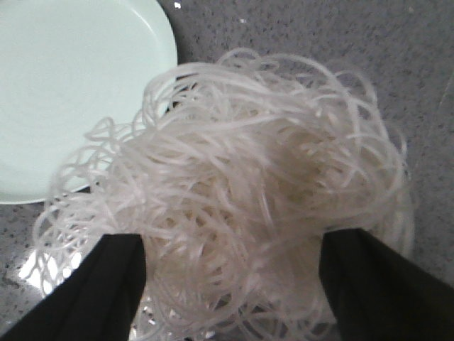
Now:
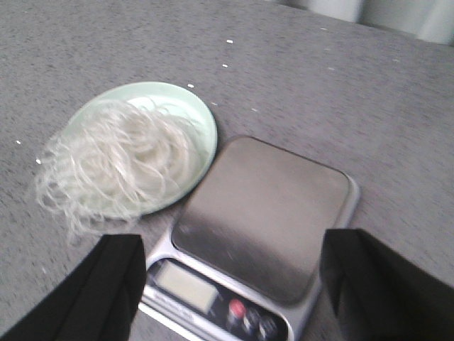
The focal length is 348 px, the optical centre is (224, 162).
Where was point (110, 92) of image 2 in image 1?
out of view
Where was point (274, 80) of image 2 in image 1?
out of view
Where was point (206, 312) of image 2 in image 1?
out of view
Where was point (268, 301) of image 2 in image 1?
out of view
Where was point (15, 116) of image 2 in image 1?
out of view
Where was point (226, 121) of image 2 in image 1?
[198, 33]
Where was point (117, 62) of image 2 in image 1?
out of view
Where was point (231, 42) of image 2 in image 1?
out of view
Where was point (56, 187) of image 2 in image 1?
out of view
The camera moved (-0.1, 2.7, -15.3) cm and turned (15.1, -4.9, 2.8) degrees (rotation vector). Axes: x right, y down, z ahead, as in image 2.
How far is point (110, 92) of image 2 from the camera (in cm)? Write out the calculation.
Same point in image 1: out of view, so can't triangulate
Depth by eye ≈ 45.4 cm
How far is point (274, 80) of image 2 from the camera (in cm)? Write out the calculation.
Same point in image 1: out of view, so can't triangulate
Depth by eye ≈ 47.1 cm
